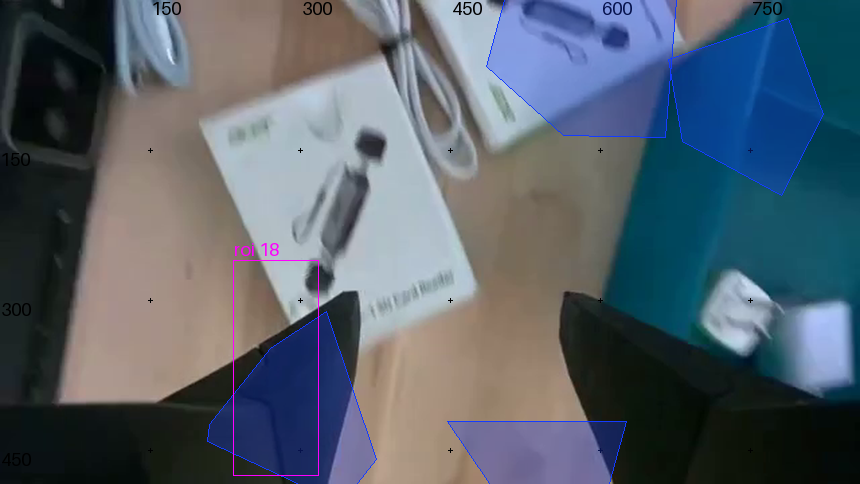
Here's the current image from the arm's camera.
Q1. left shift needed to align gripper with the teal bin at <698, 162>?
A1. No.

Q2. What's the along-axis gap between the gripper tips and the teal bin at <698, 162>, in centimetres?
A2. 9.9 cm.

